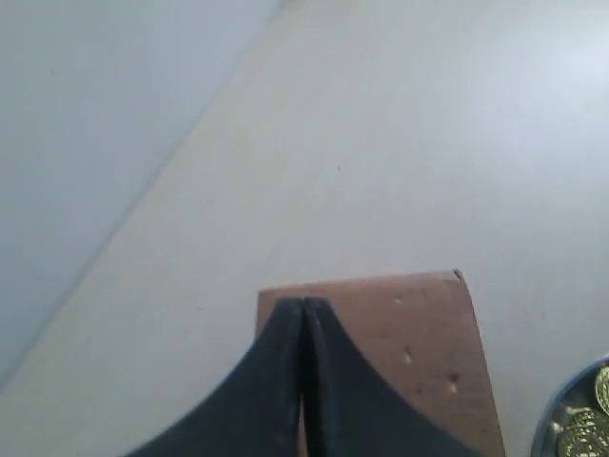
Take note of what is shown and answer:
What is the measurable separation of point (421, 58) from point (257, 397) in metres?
0.55

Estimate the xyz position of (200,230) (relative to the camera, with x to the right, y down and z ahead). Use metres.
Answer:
(-0.108, 0.025, 0.494)

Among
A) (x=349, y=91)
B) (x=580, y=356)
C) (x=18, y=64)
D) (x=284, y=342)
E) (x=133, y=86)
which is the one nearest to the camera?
(x=284, y=342)

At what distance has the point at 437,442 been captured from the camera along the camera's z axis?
6.2 centimetres

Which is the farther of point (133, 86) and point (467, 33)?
point (467, 33)

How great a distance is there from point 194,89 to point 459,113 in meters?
0.32

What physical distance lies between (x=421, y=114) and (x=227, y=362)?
0.32m

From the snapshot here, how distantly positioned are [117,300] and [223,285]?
0.11m

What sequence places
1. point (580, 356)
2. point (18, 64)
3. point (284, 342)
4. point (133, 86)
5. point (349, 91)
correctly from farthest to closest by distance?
point (349, 91), point (133, 86), point (18, 64), point (580, 356), point (284, 342)

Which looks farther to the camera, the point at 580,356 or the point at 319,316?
the point at 580,356

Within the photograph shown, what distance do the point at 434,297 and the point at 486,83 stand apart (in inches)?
12.59

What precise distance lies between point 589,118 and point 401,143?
17.3 centimetres

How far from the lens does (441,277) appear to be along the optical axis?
11.05 inches

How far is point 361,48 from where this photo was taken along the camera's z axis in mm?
604

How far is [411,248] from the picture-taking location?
413 mm

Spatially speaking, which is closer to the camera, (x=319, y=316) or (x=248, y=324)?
(x=319, y=316)

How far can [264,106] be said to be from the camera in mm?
588

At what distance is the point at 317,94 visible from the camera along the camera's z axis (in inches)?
22.57

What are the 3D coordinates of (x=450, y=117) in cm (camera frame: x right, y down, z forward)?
(15.4, -9.4, 49.1)

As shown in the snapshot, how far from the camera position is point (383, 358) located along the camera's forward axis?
0.26 m

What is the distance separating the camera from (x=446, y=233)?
412 mm

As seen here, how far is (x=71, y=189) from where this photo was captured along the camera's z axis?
1.541 ft

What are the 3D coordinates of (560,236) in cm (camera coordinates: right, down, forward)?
(20.9, 2.4, 38.3)
